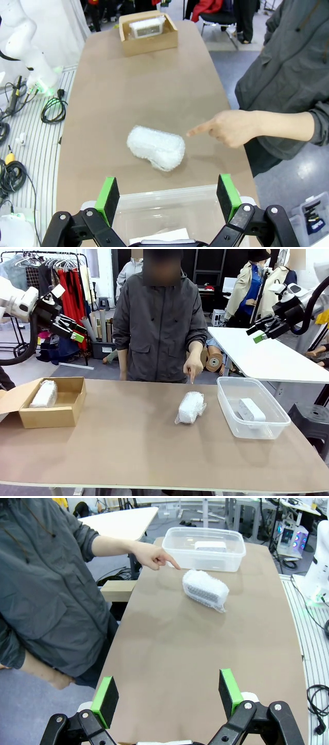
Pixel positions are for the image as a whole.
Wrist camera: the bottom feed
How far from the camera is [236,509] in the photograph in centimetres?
203.7

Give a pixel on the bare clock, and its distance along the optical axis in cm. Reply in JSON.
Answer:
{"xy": [210, 546], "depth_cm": 73.1}

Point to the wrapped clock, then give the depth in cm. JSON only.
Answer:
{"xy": [205, 590], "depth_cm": 57.4}

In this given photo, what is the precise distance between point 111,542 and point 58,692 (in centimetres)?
141.9

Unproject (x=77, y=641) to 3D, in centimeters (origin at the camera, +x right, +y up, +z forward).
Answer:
(-27.2, -6.2, 54.7)

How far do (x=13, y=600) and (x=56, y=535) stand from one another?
0.215 m

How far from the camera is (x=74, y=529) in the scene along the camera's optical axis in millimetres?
534

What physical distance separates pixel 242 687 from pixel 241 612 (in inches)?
10.20

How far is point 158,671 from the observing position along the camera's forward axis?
50.2cm

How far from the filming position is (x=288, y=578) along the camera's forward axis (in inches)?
34.95

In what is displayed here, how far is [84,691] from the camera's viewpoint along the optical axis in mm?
1399

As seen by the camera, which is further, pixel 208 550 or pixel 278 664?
pixel 208 550

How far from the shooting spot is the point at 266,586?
2.189ft

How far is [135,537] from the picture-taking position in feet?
3.258

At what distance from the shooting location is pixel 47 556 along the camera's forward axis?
410mm

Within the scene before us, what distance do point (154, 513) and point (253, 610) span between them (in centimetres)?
103.5

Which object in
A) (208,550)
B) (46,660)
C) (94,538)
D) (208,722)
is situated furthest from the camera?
(208,550)

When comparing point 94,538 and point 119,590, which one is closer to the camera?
point 94,538

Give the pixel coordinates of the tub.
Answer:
(177, 554)

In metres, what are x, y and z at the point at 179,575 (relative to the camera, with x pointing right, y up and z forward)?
(0.061, 0.184, 0.738)
